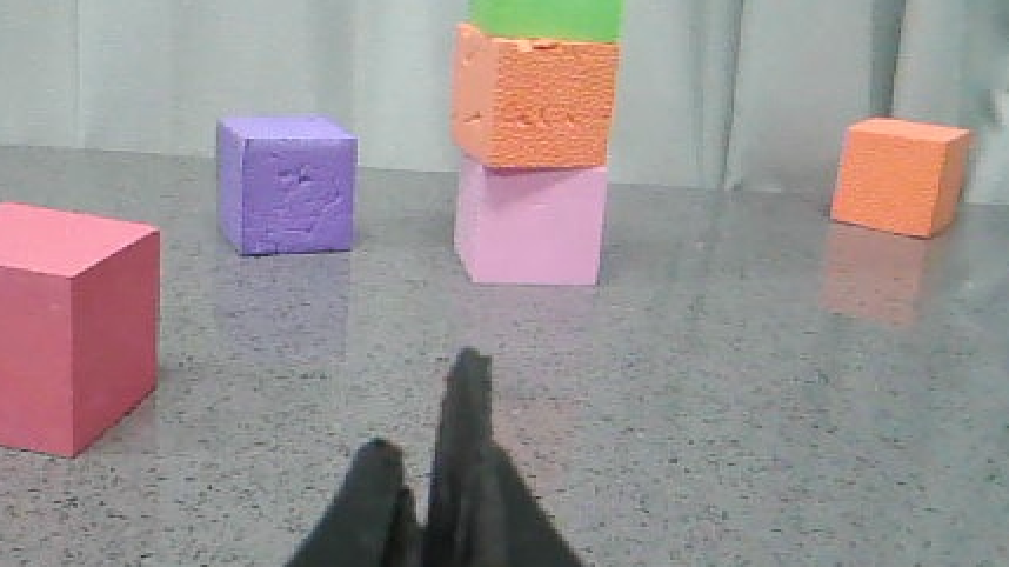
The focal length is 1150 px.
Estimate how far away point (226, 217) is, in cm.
59.5
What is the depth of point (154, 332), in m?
0.408
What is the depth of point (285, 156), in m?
0.566
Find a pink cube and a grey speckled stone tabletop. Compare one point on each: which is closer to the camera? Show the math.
Pink cube: at (530, 222), depth: about 55.3 cm
Grey speckled stone tabletop: at (819, 504), depth: about 36.6 cm
Comparison: 36.6 < 55.3
Closer: grey speckled stone tabletop
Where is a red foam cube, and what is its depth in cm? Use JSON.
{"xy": [27, 328], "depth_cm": 35.3}
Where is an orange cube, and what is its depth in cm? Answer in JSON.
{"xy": [535, 97], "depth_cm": 52.8}
